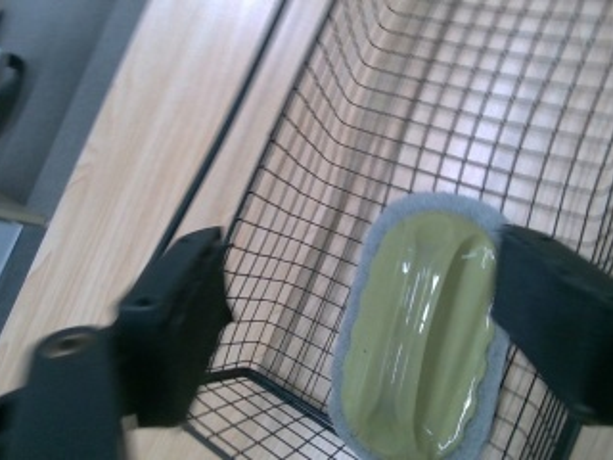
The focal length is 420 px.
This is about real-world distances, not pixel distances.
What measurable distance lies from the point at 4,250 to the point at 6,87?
27.96 inches

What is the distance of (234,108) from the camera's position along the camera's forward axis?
30.1 cm

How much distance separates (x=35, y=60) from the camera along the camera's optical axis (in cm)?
149.2

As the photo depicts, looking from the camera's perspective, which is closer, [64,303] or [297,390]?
[297,390]

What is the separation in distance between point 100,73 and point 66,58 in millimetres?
209

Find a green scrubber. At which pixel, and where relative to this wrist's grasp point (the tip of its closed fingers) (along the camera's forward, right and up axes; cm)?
[420, 332], offset (5.7, 3.3, -3.6)

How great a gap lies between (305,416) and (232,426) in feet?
0.154

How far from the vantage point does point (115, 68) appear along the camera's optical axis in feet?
4.226

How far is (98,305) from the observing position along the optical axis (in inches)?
12.70

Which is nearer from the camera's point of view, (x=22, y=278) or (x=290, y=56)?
(x=290, y=56)

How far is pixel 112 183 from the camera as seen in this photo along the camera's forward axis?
0.343 m

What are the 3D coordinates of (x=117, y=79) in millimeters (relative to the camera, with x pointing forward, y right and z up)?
(367, -166, 133)

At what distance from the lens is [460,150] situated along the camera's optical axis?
0.753 feet

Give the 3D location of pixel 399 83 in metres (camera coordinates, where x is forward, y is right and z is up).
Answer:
(0.254, 0.057, 0.090)

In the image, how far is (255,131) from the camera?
292mm

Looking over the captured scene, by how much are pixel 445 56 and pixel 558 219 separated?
0.115 m

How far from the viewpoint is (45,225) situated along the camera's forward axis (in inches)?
50.02
